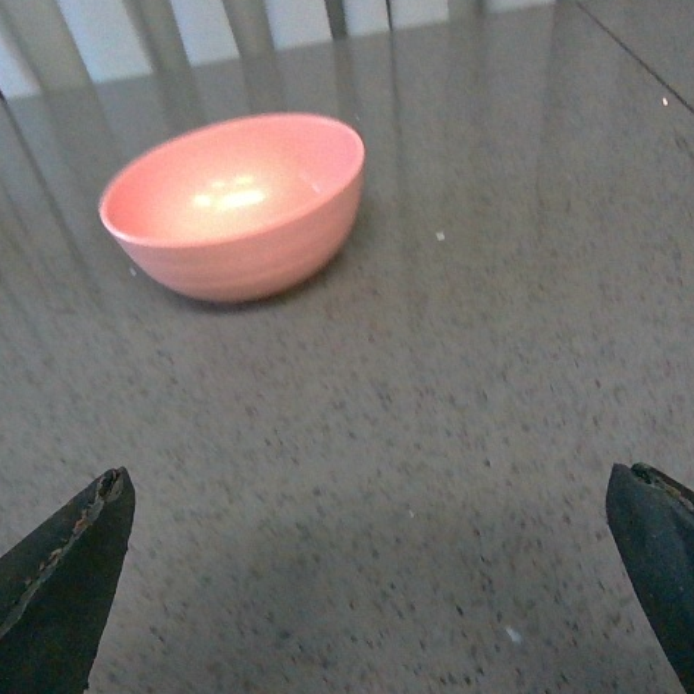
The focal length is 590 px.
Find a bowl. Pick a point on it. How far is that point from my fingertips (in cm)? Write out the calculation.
Where the fingertips would meet: pixel (350, 480), depth: about 10.0 cm
Bowl: pixel (231, 213), depth: about 35.5 cm
Ahead = object depth - fingertip depth = 35.5 - 10.0 = 25.5 cm
Right of the fingertips: about -5.3 cm
Down from the fingertips: about -10.5 cm
Straight-line distance = sqrt(ahead^2 + right^2 + down^2) = sqrt(25.5^2 + (-5.3)^2 + (-10.5)^2) = 28.1 cm
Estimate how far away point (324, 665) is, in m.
0.163
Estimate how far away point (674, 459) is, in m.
0.188
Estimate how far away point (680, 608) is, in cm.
8.3
